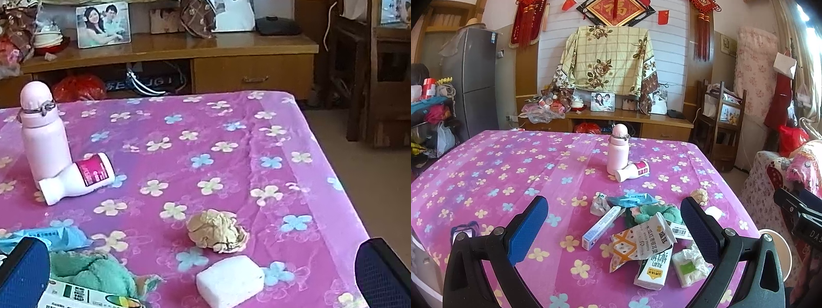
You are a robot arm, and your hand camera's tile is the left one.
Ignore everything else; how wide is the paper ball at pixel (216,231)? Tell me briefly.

Close to 4.8cm.

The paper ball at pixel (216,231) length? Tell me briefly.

I'd say 7.2cm.

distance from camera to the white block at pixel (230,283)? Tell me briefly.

Roughly 33.0cm from the viewpoint.

